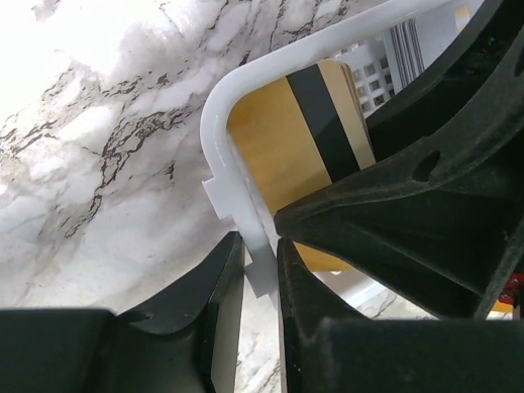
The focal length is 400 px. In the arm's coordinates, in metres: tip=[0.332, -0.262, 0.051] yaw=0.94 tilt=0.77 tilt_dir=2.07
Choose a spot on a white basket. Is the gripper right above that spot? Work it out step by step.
White basket: at (219, 123)
Spot straight below the gripper: (257, 248)
Offset right in the picture ~ -0.016 m
Offset up in the picture ~ 0.045 m
Picture right, in the arm's axes = (cos(yaw), sin(yaw)) = (cos(0.94), sin(0.94)) = (0.590, 0.808)
Picture up, in the arm's axes = (-sin(yaw), cos(yaw)) = (-0.808, 0.590)
Move = offset right * picture right + offset up * picture up = -0.016 * (0.590, 0.808) + 0.045 * (-0.808, 0.590) = (-0.046, 0.014) m
New position = tip + move = (0.332, -0.262) + (-0.046, 0.014) = (0.286, -0.248) m
Distance to move = sqrt((-0.046)**2 + 0.014**2) = 0.048 m
Lined up (within 0.02 m)? 0.048 >= 0.02, so no
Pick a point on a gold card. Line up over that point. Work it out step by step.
Gold card: at (282, 133)
Spot straight below the gripper: (257, 248)
Offset right in the picture ~ 0.012 m
Offset up in the picture ~ 0.042 m
Picture right, in the arm's axes = (cos(yaw), sin(yaw)) = (cos(0.94), sin(0.94)) = (0.590, 0.808)
Picture up, in the arm's axes = (-sin(yaw), cos(yaw)) = (-0.808, 0.590)
Move = offset right * picture right + offset up * picture up = 0.012 * (0.590, 0.808) + 0.042 * (-0.808, 0.590) = (-0.027, 0.034) m
New position = tip + move = (0.332, -0.262) + (-0.027, 0.034) = (0.305, -0.228) m
Distance to move = sqrt((-0.027)**2 + 0.034**2) = 0.043 m
Lined up before moving (within 0.02 m)? 0.043 >= 0.02, so no
